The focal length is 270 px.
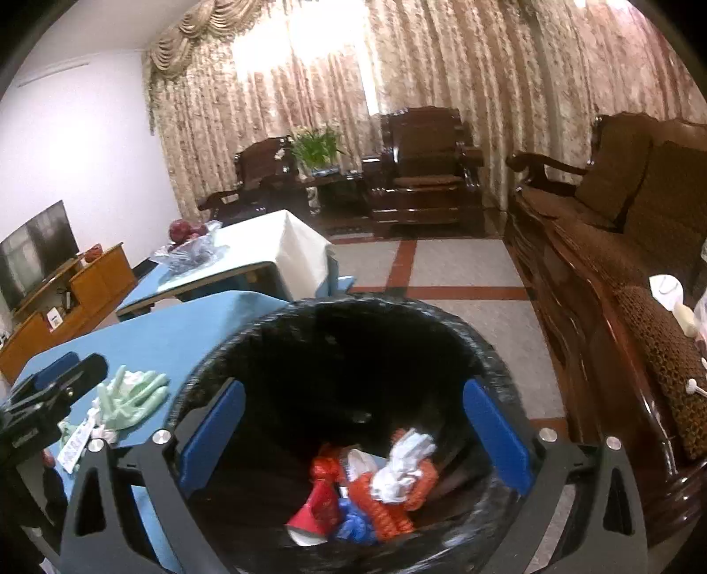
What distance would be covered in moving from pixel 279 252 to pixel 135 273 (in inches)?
130.86

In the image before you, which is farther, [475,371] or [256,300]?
[256,300]

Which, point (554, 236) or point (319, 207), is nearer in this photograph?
point (554, 236)

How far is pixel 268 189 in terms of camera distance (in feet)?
6.927

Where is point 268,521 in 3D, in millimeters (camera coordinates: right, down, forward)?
(-99, 257, 226)

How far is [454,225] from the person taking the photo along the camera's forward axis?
1779mm

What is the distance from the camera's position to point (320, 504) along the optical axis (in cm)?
27.5

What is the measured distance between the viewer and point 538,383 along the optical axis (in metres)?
0.694

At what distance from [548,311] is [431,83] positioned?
87.15 inches

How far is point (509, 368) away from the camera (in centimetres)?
78.5

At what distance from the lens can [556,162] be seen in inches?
43.43

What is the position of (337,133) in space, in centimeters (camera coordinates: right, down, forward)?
(-13.6, -137.4, 192.3)

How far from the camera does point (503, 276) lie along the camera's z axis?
126.1 centimetres

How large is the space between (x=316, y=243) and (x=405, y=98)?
190.9cm

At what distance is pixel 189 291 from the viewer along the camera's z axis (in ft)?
2.047

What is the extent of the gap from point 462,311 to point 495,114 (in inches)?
78.56

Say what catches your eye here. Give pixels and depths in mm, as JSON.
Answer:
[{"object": "pale green glove", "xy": [133, 400], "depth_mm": 254}, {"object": "black-lined bin", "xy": [499, 367], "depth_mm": 206}]
